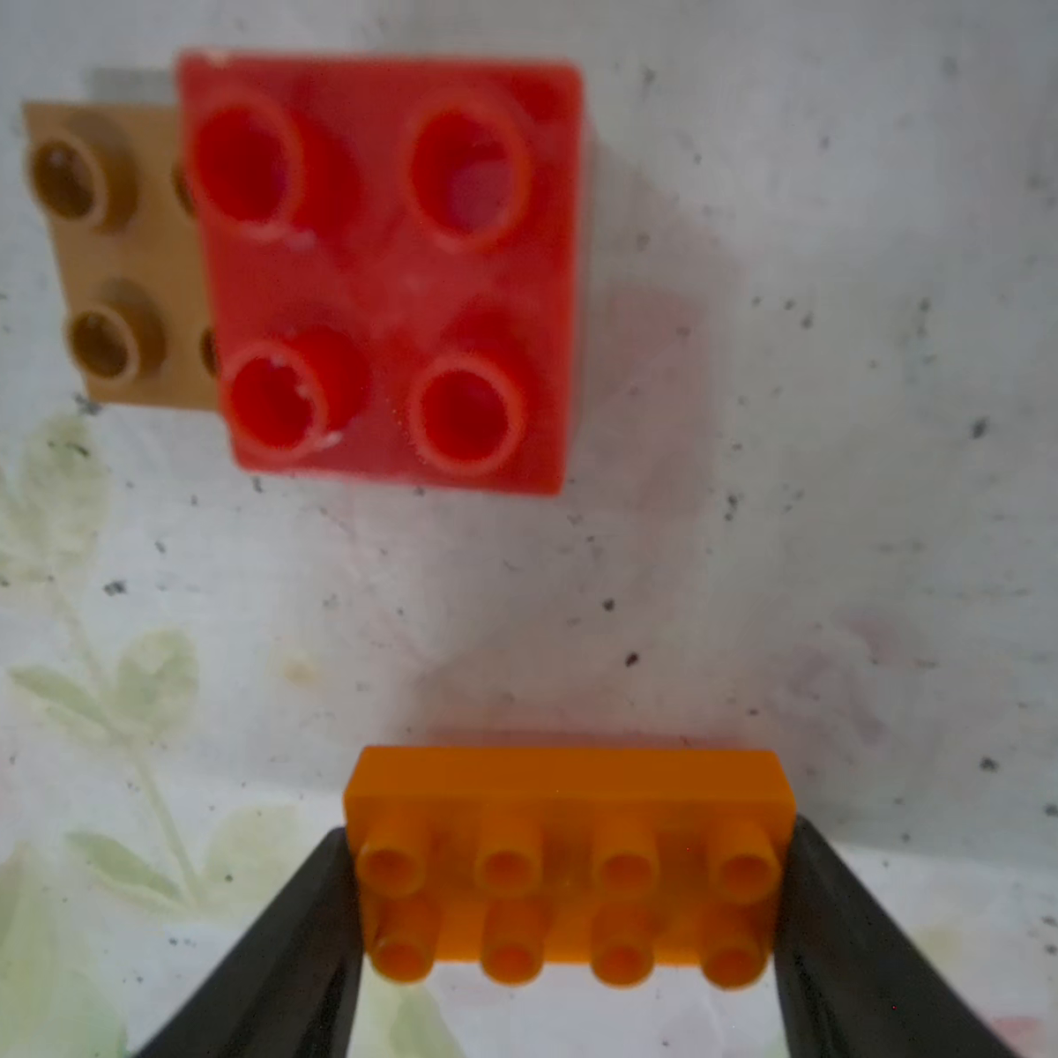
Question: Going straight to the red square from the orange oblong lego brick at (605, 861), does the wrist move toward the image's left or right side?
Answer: left

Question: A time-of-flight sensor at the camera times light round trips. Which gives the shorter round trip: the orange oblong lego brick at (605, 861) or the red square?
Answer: the red square

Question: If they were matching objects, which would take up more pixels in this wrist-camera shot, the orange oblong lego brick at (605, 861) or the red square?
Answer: the red square

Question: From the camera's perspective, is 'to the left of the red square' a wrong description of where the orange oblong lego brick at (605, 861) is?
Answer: yes

